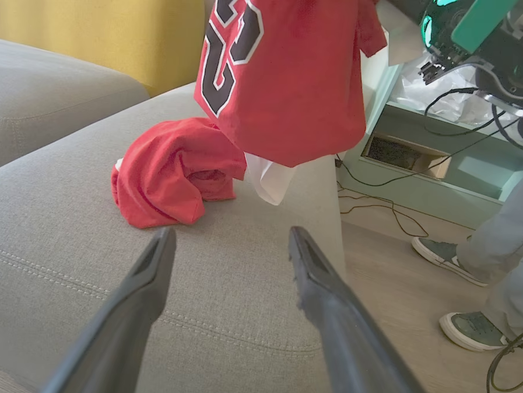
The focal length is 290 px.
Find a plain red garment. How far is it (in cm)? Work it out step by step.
Location: (165, 176)
Opposite edges: (148, 129), (202, 215)
Apparent size = sqrt((202 - 148)^2 + (215 - 129)^2) = 102 px
True size: about 11.5 cm
Distance = focal length * true size / apparent size = 290 * 11.5 / 102 = 32.7 cm
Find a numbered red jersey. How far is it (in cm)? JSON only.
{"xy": [288, 87], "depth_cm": 22.7}
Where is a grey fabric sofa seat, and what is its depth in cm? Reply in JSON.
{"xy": [44, 233], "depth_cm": 31.8}
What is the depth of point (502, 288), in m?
0.705
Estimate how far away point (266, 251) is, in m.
0.346
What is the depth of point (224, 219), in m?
0.371
